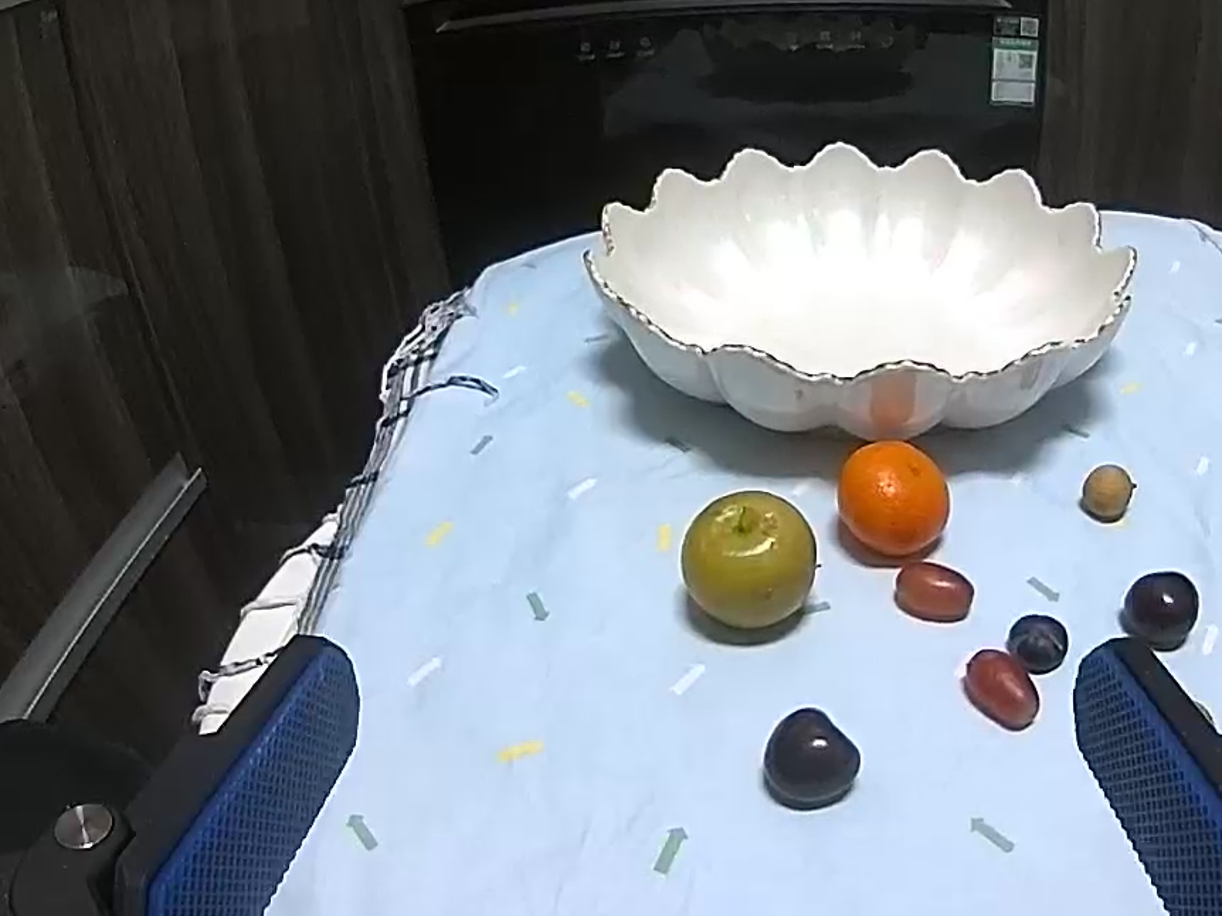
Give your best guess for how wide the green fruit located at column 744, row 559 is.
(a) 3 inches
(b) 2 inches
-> (b)
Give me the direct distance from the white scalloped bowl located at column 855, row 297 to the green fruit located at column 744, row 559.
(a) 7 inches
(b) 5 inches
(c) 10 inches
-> (c)
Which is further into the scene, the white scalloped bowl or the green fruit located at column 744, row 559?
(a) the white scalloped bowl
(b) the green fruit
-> (a)
